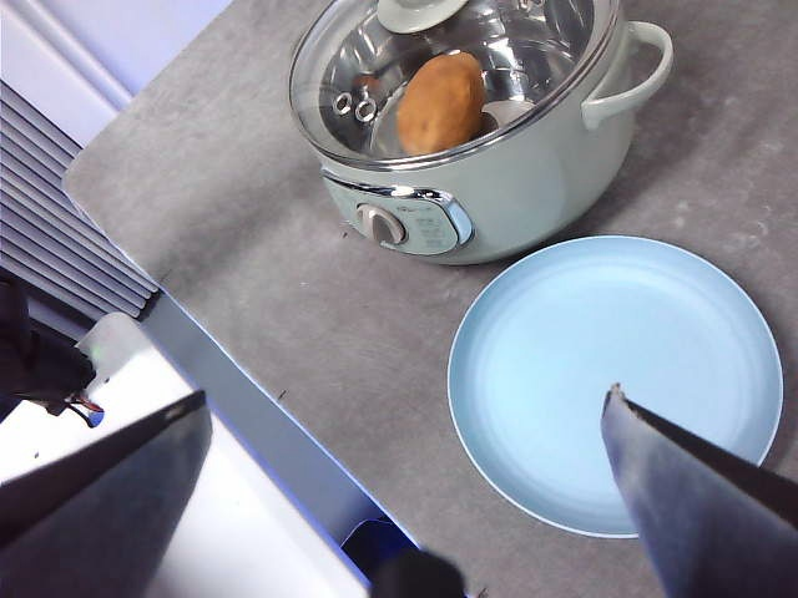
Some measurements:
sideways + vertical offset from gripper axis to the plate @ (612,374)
Right 136 mm, then down 111 mm
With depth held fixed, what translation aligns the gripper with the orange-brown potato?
Right 23 mm, then up 56 mm
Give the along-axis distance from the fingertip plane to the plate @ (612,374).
215 mm
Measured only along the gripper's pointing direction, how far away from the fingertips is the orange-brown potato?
324 mm
